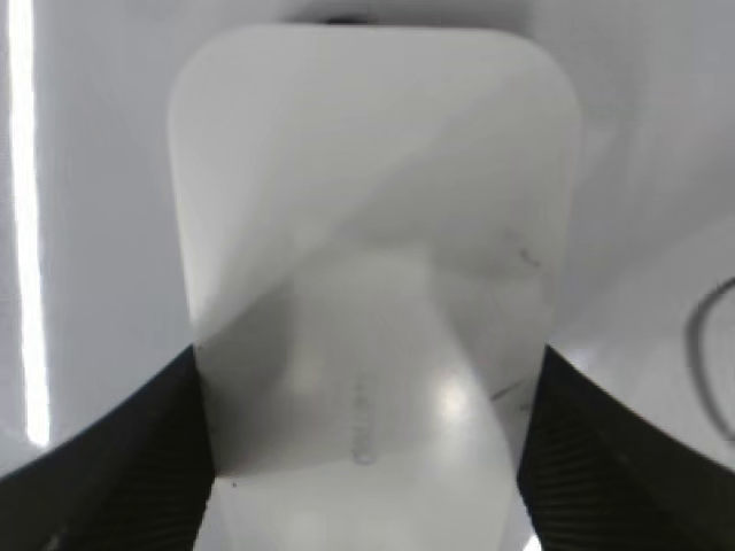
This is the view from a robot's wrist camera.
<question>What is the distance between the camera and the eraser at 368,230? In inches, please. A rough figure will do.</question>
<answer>Roughly 4in from the viewpoint.</answer>
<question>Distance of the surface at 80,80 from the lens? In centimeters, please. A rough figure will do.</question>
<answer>Maybe 12cm.</answer>
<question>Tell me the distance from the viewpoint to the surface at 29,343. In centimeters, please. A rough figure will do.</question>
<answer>Depth: 15cm.</answer>
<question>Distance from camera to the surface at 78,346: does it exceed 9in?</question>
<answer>no</answer>
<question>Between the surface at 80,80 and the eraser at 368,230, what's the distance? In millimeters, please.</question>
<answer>Roughly 71mm in a straight line.</answer>
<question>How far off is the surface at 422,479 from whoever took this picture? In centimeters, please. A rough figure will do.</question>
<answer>11cm, roughly.</answer>
